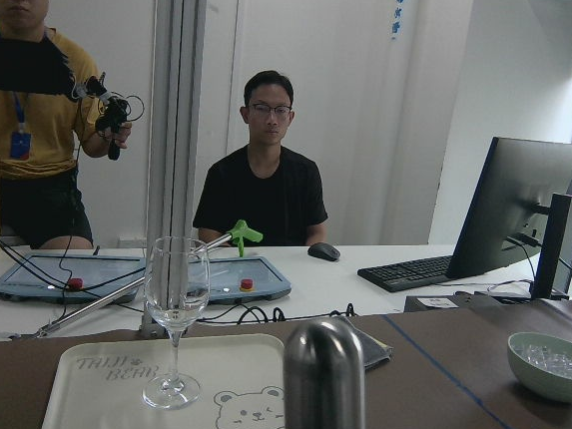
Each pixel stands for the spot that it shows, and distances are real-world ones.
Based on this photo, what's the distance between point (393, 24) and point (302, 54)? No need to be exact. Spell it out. fifty-three centimetres
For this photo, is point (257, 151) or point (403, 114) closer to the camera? point (257, 151)
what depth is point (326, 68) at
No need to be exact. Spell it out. two hundred seventy-five centimetres
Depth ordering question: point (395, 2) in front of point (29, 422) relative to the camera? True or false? false
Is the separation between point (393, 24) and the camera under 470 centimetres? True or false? true
